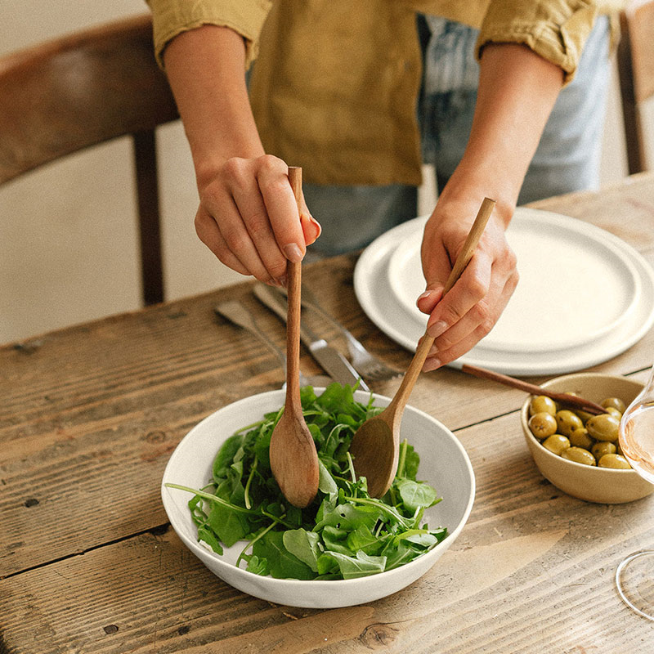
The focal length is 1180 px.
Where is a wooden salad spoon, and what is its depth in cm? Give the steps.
Pixel: (292, 419)
Edges: (289, 167), (294, 505)
Size in the image = √((294 - 289)² + (505 - 167)²) = 338 px
Actual size ≈ 24.9 cm
Distance = focal length · actual size / size in the image = 1180 · 24.9 / 338 = 86.9 cm
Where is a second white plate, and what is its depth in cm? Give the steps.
Pixel: (548, 284)
Edges: (388, 274), (638, 288)
Size in the image = √((638 - 388)² + (288 - 274)²) = 250 px
Actual size ≈ 25.2 cm
Distance = focal length · actual size / size in the image = 1180 · 25.2 / 250 = 118.9 cm
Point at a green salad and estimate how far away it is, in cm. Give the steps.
Pixel: (330, 513)
Edges: (166, 484), (445, 528)
Size in the image = √((445 - 166)² + (528 - 484)²) = 282 px
Actual size ≈ 20.9 cm
Distance = focal length · actual size / size in the image = 1180 · 20.9 / 282 = 87.5 cm
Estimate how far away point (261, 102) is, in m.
1.41
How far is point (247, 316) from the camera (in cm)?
113.8
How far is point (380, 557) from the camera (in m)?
0.83
